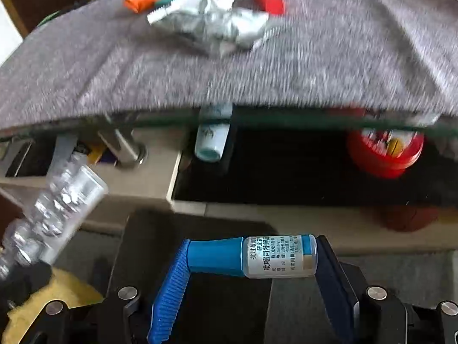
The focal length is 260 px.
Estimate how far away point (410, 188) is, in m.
0.31
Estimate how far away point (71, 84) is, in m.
0.23
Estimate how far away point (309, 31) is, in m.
0.21
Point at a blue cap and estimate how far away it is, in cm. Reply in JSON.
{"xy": [206, 256], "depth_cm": 10.9}
